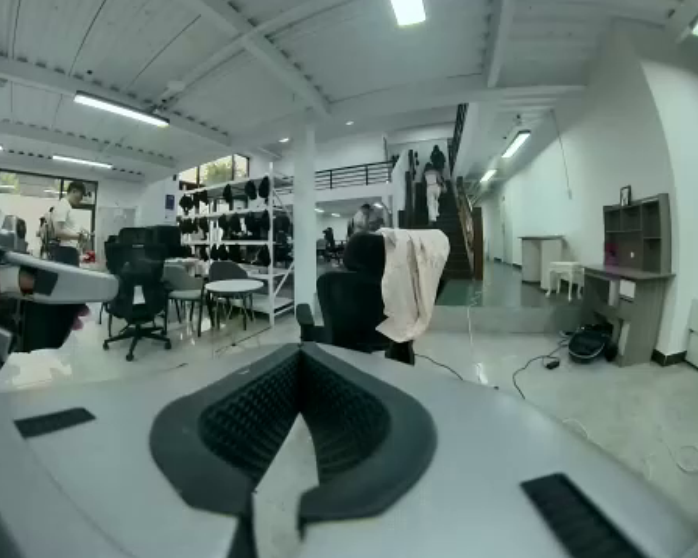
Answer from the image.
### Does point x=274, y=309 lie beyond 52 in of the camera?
yes

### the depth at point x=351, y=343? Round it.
about 105 cm

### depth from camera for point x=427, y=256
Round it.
about 71 cm

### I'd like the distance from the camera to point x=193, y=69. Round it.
about 131 cm

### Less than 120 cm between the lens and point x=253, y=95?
no

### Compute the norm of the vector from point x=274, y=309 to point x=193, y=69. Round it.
about 293 cm

